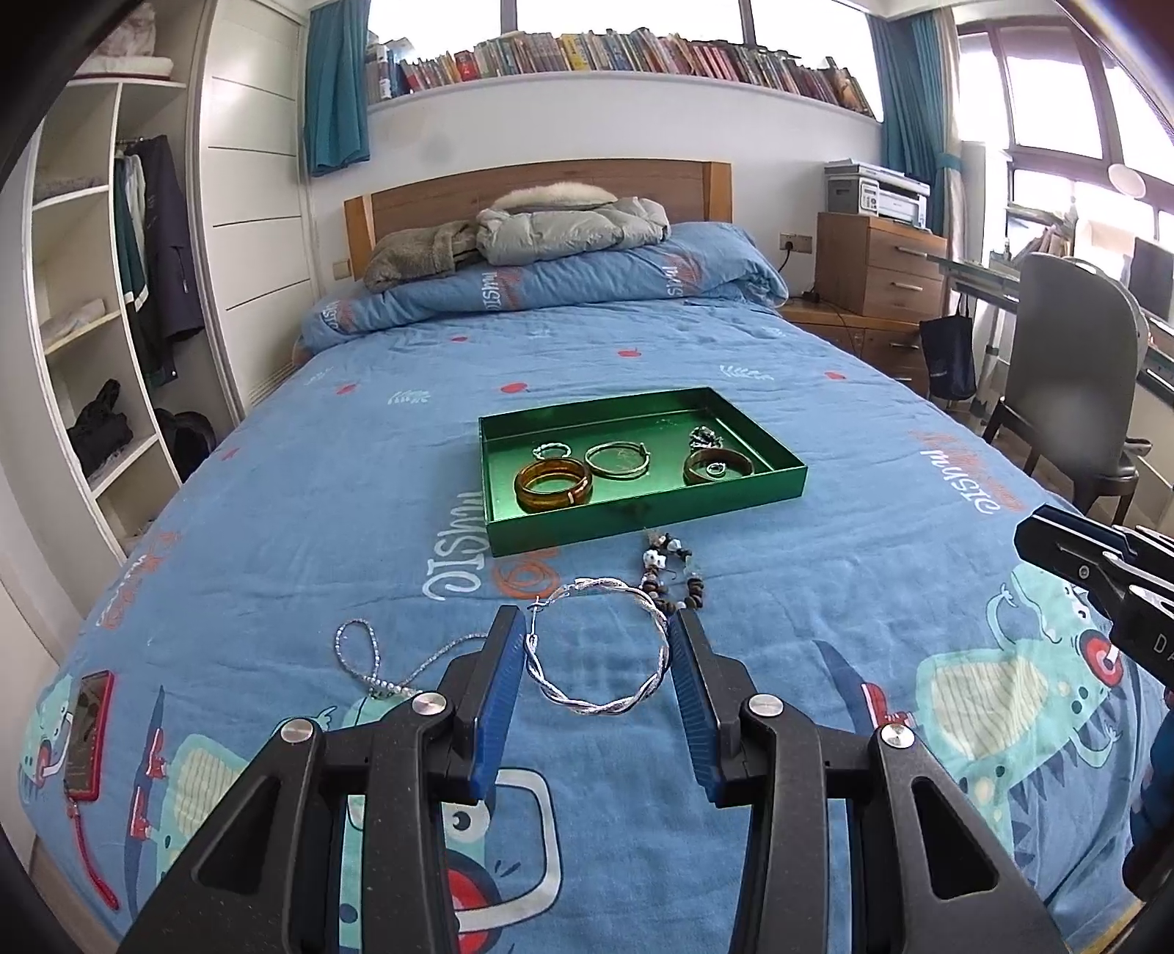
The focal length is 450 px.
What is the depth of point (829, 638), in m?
0.28
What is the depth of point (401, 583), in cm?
34.4
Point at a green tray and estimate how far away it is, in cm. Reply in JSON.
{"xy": [638, 514], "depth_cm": 37.8}
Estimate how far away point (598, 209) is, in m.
1.26
